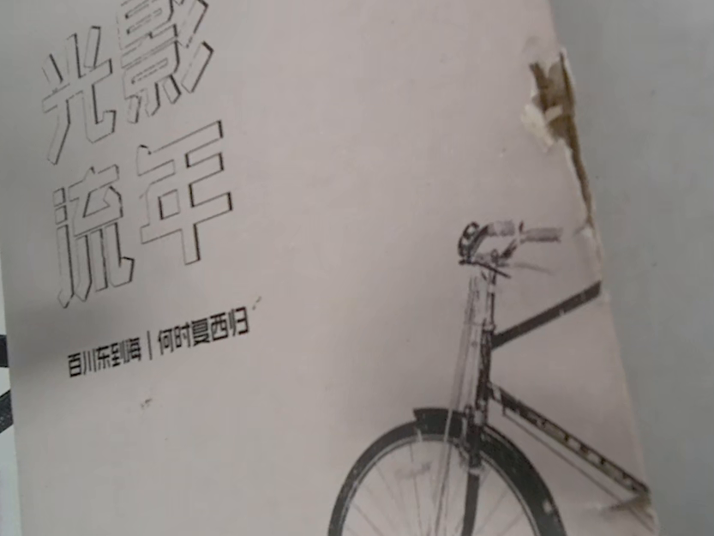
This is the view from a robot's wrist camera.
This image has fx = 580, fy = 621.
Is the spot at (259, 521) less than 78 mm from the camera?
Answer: nope
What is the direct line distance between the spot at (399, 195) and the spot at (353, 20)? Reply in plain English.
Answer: Straight-line distance, the spot at (399, 195) to the spot at (353, 20): 40 mm.
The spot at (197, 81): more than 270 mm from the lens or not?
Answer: nope
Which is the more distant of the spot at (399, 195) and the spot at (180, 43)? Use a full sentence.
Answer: Comparing how far the spot at (399, 195) and the spot at (180, 43) are from the camera, the farther is the spot at (180, 43).
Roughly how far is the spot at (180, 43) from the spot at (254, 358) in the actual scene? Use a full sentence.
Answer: The Euclidean distance from the spot at (180, 43) to the spot at (254, 358) measures 84 mm.
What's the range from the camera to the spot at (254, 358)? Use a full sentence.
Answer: As far as I can tell, the spot at (254, 358) is 145 mm from the camera.
